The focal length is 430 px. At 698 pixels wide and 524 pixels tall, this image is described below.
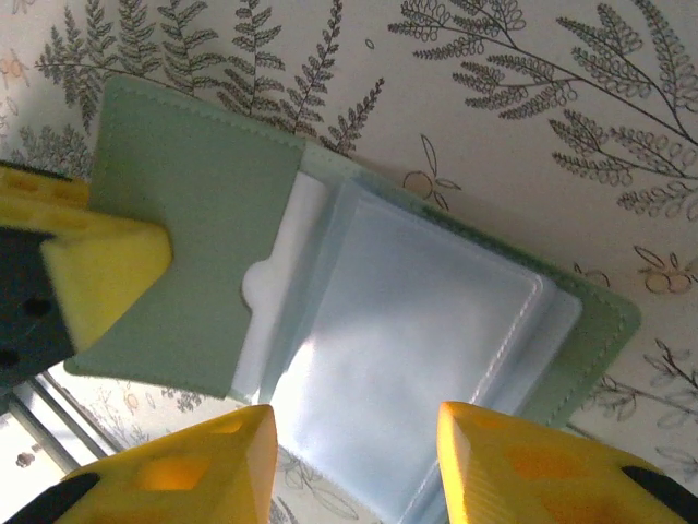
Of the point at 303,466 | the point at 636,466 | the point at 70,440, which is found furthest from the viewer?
the point at 70,440

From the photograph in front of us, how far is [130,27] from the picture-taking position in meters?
0.153

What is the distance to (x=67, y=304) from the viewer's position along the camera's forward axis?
11.3 cm

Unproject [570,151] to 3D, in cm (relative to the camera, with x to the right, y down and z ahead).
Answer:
(5.3, -2.7, 10.2)

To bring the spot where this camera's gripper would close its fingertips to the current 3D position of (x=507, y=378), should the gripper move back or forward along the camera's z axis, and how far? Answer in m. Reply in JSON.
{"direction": "forward", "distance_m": 0.023}

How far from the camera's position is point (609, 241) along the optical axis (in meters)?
0.103

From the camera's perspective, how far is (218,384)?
0.537ft

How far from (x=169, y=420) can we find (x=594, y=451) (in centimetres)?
18.9

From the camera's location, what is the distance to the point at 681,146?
92mm

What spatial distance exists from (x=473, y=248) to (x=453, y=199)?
0.015 meters

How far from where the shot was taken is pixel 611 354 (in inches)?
4.28

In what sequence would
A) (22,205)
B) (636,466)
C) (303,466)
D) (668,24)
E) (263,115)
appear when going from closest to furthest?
(636,466), (668,24), (22,205), (263,115), (303,466)

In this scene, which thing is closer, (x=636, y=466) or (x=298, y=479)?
(x=636, y=466)

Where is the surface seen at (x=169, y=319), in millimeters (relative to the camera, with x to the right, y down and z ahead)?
(-65, 20, 150)

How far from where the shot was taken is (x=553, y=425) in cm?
11.9

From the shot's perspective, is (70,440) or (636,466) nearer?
(636,466)

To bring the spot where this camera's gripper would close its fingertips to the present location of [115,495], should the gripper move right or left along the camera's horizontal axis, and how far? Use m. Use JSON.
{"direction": "left", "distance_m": 0.034}

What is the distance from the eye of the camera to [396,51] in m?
0.114

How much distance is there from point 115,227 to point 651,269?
143 millimetres

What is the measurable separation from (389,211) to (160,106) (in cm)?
7.4

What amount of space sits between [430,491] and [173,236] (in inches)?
4.47

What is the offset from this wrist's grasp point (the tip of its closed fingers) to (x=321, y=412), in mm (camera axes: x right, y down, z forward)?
(-11, 14, 46)

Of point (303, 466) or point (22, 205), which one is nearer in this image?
point (22, 205)

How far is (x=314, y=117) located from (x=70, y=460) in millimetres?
264

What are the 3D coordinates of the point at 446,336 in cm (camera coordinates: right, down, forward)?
(2.6, 2.0, 11.6)

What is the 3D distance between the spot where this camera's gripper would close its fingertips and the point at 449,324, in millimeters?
38

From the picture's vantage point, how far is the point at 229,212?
0.138 metres
